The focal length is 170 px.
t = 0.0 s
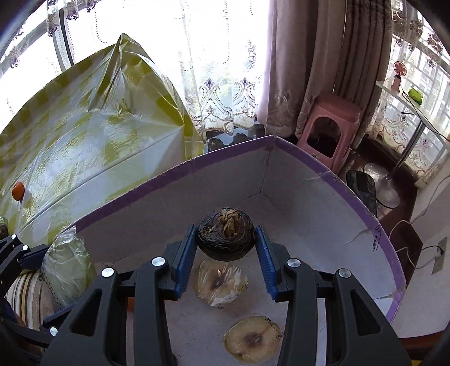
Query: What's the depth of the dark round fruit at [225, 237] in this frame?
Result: Estimated at 0.107 m.
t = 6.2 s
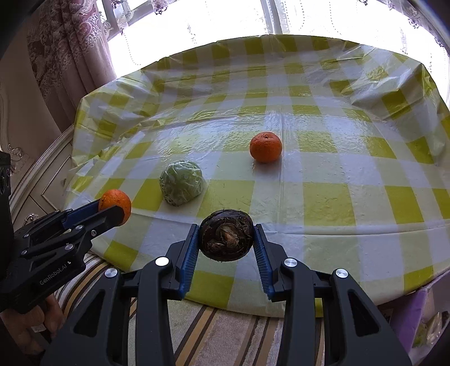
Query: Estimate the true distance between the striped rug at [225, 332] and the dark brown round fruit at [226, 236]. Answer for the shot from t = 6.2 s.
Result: Estimated: 0.083 m.
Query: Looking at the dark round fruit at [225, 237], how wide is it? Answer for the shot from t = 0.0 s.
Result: 0.039 m, roughly.
